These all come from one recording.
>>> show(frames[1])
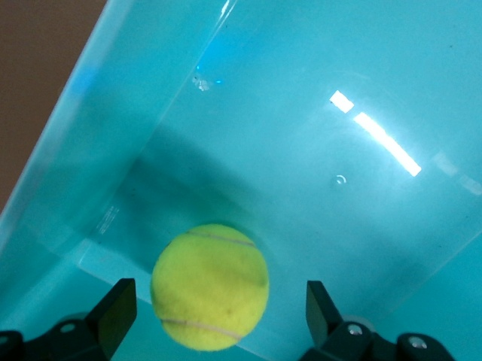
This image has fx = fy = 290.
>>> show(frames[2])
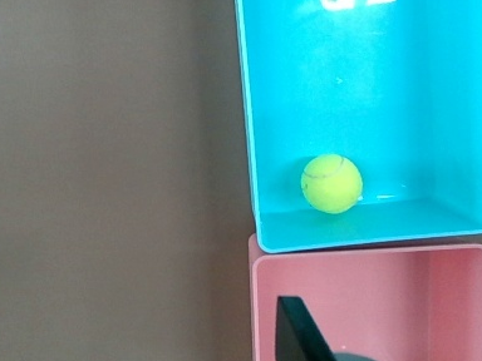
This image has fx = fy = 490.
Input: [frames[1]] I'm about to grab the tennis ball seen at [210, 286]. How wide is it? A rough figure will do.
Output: 7 cm
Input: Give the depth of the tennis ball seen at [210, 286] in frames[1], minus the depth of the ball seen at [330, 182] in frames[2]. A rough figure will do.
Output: -39 cm
